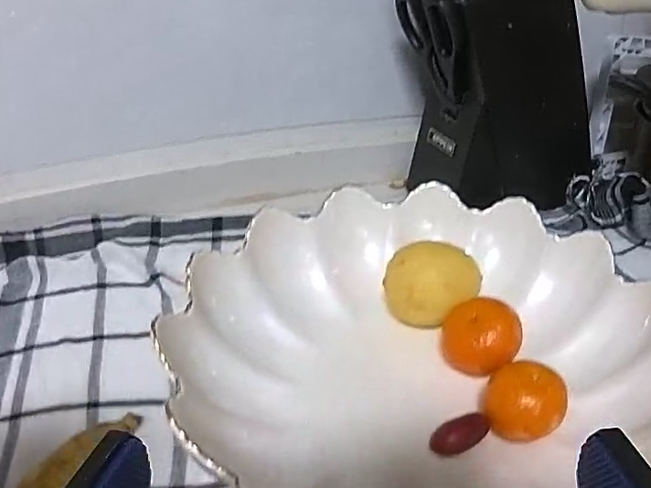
Taking x to grow rightward, would the offset dx = x_centre - x_object for the yellow lemon be positive or negative? negative
Sorting by position in the frame with the highest in the image listed first, which of the red date or the yellow lemon comes first? the yellow lemon
If only the left half of the picture were blacked out, would the red date be mostly blacked out too? no
If a depth cutoff kept only the closer of the knife block at (502,86) and the red date, would the knife block at (502,86) be kept? no
